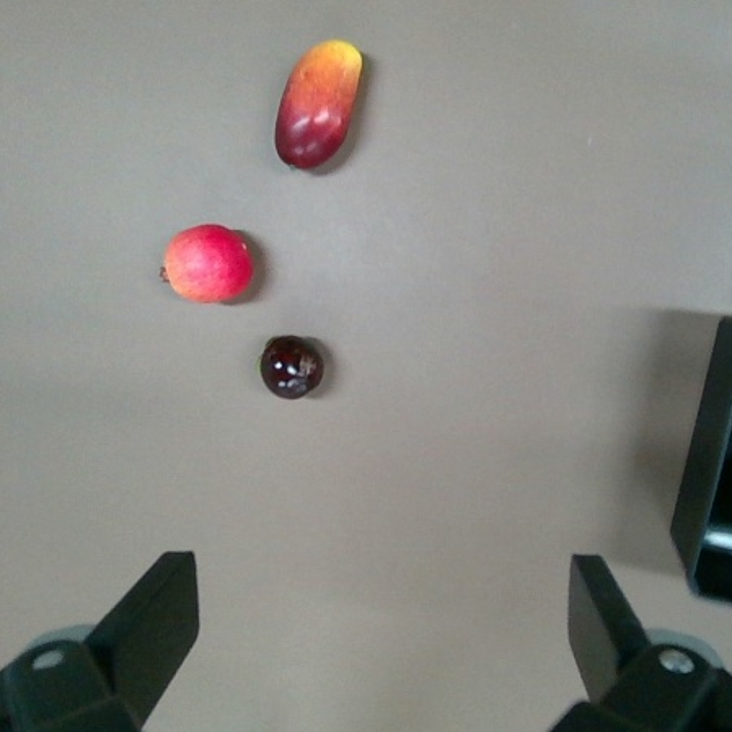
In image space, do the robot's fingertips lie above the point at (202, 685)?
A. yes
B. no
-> A
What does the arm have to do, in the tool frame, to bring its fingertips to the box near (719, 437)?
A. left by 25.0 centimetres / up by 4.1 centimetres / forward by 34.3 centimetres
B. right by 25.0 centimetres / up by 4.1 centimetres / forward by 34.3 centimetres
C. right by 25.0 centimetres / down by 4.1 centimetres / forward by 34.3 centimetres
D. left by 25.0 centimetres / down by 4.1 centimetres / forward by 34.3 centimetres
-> C
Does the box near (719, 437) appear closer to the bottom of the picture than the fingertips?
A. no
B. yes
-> A
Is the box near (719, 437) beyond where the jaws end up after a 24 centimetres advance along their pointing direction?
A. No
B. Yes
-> B
